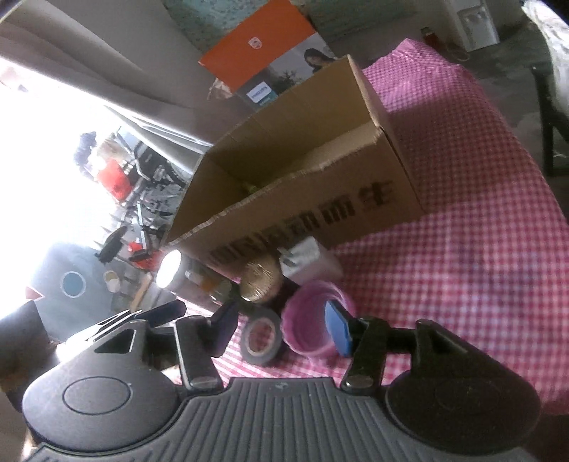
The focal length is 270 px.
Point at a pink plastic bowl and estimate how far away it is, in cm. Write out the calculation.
Location: (303, 324)
Opposite edges: (299, 353), (332, 283)
Span in pixels = sqrt((332 - 299)^2 + (353 - 283)^2) = 77 px
Physical span: about 7.1 cm
Distance = focal length * physical span / span in pixels = 270 * 7.1 / 77 = 24.9 cm
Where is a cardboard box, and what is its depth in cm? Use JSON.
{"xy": [320, 151], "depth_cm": 39.7}
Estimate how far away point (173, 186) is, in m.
1.704
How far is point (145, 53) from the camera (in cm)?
99.0
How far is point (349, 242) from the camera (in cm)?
27.6
